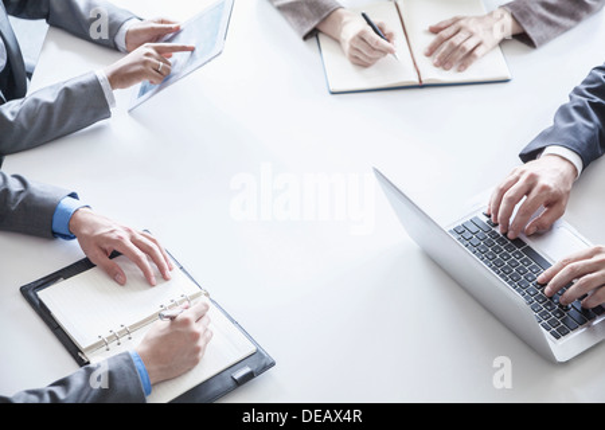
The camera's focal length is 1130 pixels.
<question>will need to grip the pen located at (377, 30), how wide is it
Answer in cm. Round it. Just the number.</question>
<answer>1</answer>
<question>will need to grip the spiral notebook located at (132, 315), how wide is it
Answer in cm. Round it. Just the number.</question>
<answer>22</answer>
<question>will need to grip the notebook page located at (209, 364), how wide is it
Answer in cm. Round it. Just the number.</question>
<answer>13</answer>
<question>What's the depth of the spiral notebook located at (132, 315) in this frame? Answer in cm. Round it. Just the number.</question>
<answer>173</answer>
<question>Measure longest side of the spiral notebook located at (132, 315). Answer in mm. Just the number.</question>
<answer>386</answer>
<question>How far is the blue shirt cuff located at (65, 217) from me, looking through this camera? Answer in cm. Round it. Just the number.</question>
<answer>184</answer>
